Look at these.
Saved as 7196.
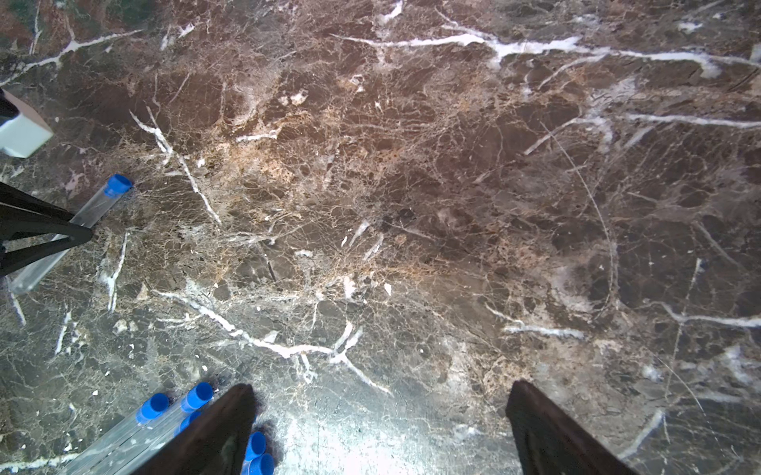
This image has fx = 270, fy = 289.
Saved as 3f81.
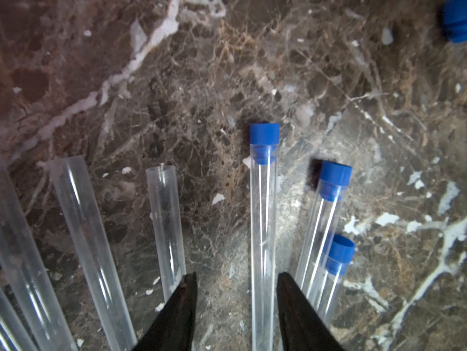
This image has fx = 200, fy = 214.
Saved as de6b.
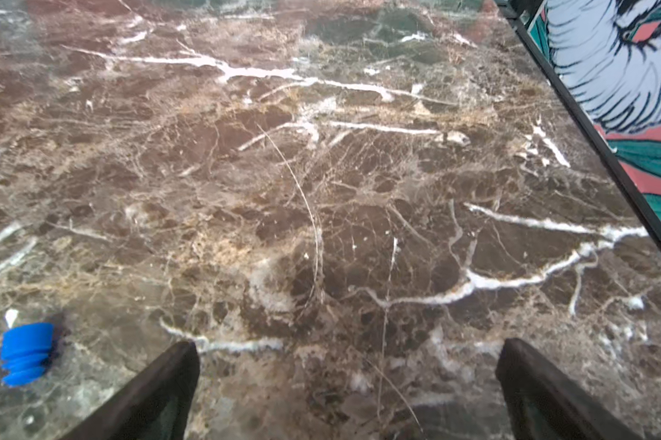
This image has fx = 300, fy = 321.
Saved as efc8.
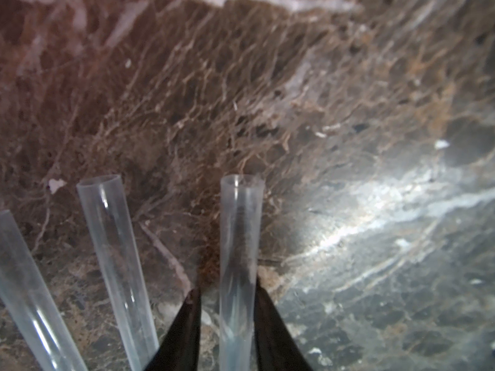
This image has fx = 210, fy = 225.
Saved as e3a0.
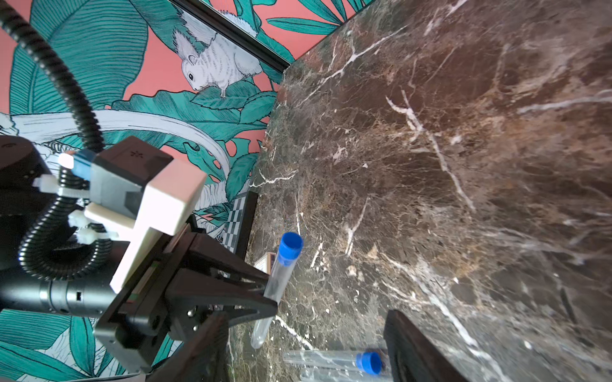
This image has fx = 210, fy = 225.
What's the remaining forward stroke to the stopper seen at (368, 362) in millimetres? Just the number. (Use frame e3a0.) 46
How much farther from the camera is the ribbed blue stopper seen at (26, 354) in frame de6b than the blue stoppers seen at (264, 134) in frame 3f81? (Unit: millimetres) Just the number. 28
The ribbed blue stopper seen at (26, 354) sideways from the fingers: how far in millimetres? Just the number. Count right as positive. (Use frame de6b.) -134
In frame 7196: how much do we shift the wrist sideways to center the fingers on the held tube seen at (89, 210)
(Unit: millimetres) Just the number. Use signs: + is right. -280
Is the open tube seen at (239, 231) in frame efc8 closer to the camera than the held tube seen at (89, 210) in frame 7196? Yes.
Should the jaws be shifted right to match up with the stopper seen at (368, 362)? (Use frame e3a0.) Yes.
